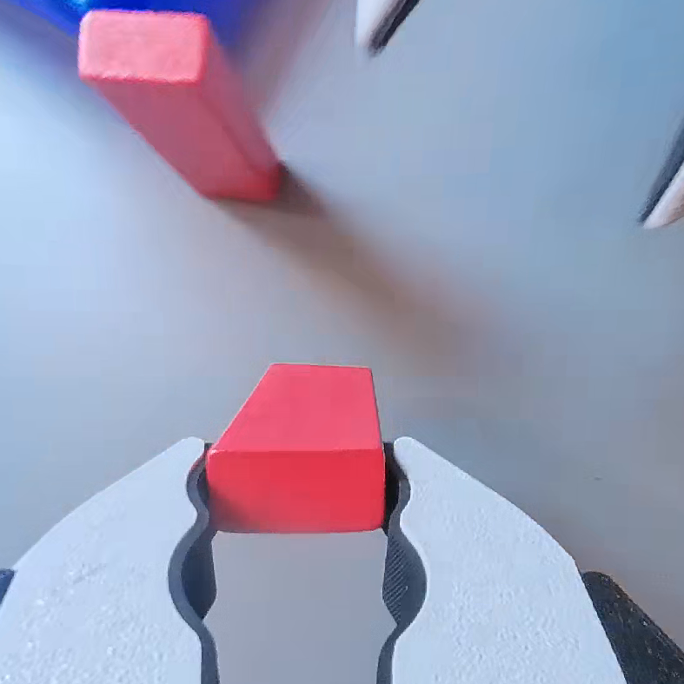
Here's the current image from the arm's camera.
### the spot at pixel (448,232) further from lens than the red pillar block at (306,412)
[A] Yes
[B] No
A

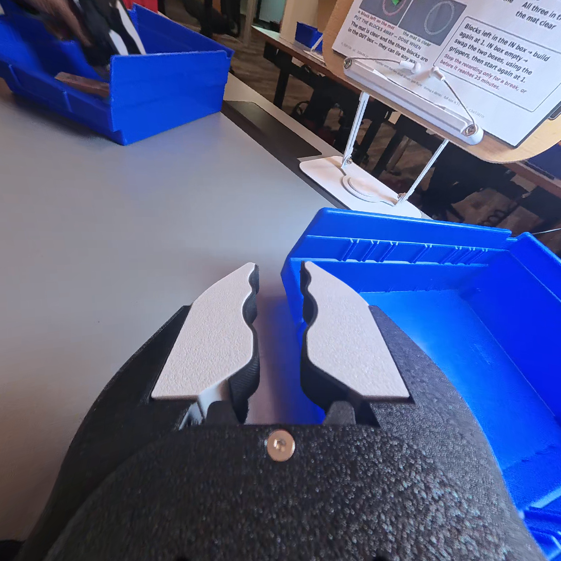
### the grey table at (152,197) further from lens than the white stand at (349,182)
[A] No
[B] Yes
A

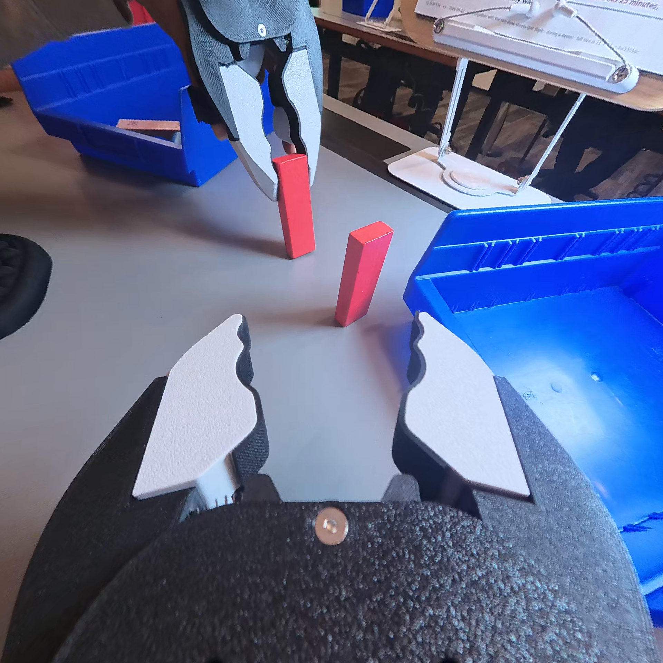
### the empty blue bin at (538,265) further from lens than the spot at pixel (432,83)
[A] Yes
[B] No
B

